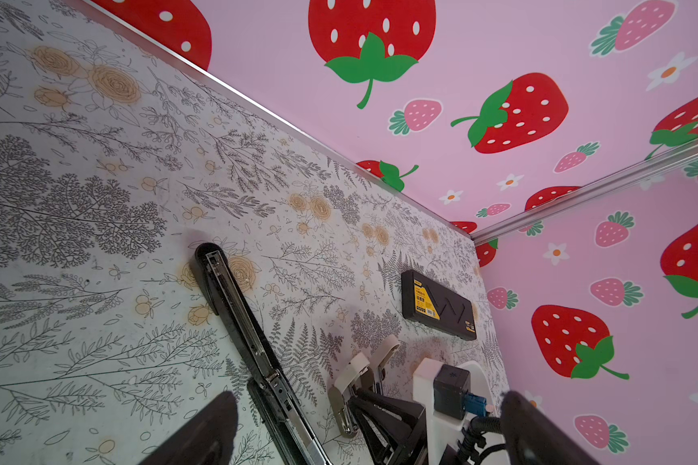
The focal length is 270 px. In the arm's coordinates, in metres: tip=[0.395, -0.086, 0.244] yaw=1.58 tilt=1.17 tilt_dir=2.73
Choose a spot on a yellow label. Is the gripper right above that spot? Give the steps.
Yellow label: at (424, 306)
Spot straight below the gripper: (185, 419)
Gap right in the image ≈ 0.345 m
Gap up in the image ≈ 0.173 m
Image right, in the arm's axes = (cos(yaw), sin(yaw)) = (cos(1.58), sin(1.58)) = (-0.009, 1.000)
Image up, in the arm's axes = (-sin(yaw), cos(yaw)) = (-1.000, -0.009)
Move = gap right · image right + gap up · image up = 0.345 · (-0.009, 1.000) + 0.173 · (-1.000, -0.009) = (-0.176, 0.343) m
Target = tip + move = (0.395, -0.086) + (-0.176, 0.343) = (0.219, 0.257) m
Length of the move = √((-0.176)² + 0.343²) = 0.386 m
Lined up (within 0.02 m)? 0.386 ≥ 0.02, so no
